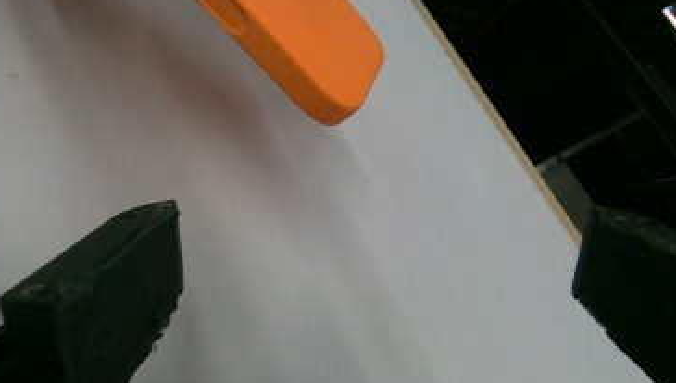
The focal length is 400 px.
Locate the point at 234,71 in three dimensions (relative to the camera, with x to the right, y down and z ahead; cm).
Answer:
(-5.4, -6.2, 20.7)

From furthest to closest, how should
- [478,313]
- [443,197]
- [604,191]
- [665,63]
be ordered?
[604,191]
[665,63]
[443,197]
[478,313]

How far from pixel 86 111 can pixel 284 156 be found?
8.5cm

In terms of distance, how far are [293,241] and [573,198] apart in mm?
1581

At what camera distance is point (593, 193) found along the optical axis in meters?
1.455

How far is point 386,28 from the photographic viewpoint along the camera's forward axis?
0.350m

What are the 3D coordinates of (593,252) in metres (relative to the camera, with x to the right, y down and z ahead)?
(0.053, 0.013, 0.084)

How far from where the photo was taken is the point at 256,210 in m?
0.173

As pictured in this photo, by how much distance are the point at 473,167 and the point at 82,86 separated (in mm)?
267

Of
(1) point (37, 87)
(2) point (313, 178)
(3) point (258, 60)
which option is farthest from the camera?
(2) point (313, 178)

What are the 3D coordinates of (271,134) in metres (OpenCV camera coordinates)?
(-0.033, -0.029, 0.201)

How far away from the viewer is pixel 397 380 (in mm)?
174

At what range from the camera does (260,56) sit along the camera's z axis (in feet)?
0.386

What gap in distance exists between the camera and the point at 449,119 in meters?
0.340

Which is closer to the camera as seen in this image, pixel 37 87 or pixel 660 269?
pixel 660 269

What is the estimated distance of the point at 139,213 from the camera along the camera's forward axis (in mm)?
76

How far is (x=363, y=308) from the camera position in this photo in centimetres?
18.3

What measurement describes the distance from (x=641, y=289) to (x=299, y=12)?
0.116 meters

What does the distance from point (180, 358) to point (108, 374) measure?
0.234 ft

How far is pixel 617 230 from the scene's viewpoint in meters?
0.078

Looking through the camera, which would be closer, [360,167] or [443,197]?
[360,167]

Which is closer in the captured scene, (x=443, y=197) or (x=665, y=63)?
(x=443, y=197)

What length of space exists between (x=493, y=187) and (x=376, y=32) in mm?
162
